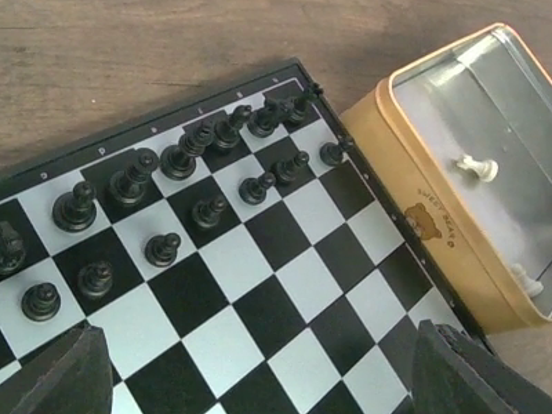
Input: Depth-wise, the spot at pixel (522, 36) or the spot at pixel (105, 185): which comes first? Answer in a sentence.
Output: Weighing the spot at pixel (522, 36) against the spot at pixel (105, 185) for camera distance, the nearer is the spot at pixel (105, 185).
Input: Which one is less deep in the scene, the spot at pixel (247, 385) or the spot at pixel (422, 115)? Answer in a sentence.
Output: Of the two, the spot at pixel (247, 385) and the spot at pixel (422, 115), the one nearest the camera is the spot at pixel (247, 385).
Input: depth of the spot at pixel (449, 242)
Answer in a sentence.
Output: From where the picture was taken, the spot at pixel (449, 242) is about 34.7 cm away.
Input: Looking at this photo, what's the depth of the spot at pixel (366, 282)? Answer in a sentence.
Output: In camera coordinates, the spot at pixel (366, 282) has a depth of 32.2 cm.
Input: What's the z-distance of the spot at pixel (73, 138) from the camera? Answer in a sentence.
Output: Seen from the camera, the spot at pixel (73, 138) lies at a depth of 28.2 cm.
